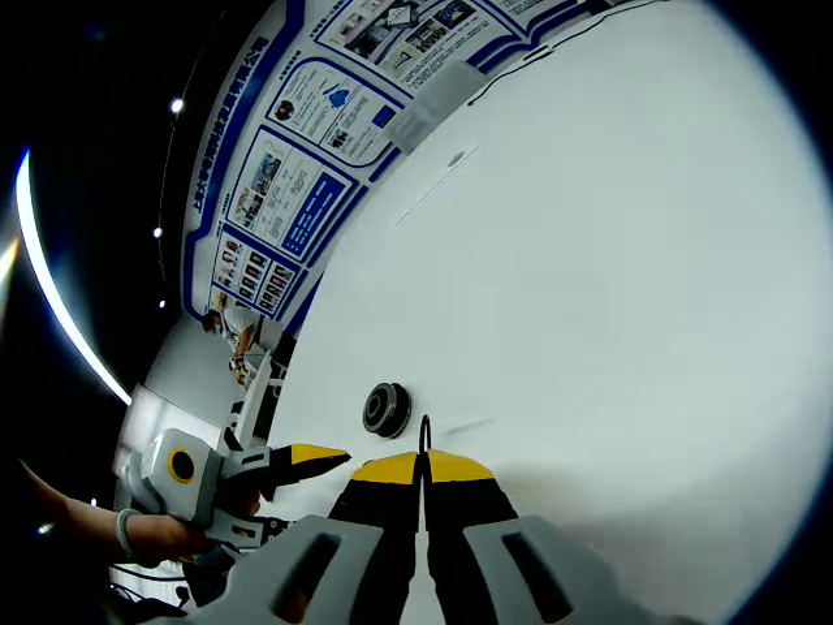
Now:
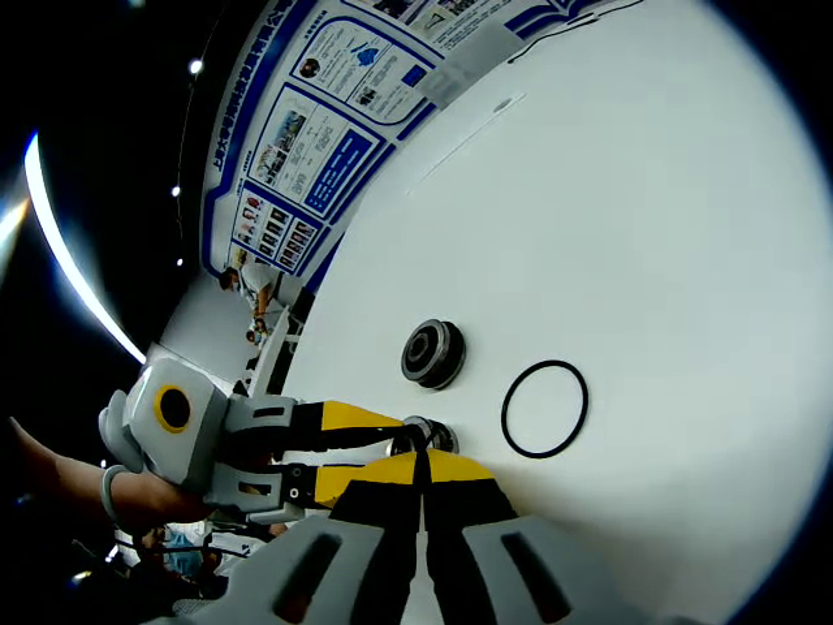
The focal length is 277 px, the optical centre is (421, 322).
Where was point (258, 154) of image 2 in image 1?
[236, 197]
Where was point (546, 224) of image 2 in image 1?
[473, 297]
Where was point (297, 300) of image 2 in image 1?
[278, 344]
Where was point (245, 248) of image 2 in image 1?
[225, 291]
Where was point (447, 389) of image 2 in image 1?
[399, 437]
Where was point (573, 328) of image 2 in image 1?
[484, 391]
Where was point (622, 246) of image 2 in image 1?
[528, 320]
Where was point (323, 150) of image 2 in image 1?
[298, 193]
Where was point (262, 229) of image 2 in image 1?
[241, 273]
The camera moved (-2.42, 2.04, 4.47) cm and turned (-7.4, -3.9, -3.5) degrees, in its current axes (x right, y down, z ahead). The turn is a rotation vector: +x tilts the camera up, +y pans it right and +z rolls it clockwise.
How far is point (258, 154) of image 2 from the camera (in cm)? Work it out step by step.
Match in image 1: (236, 197)
Lens distortion: too large to triangulate
Estimated depth: about 195.7 cm
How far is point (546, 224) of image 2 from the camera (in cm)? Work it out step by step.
Match in image 1: (473, 297)
Lens distortion: too large to triangulate
Estimated depth: about 15.7 cm
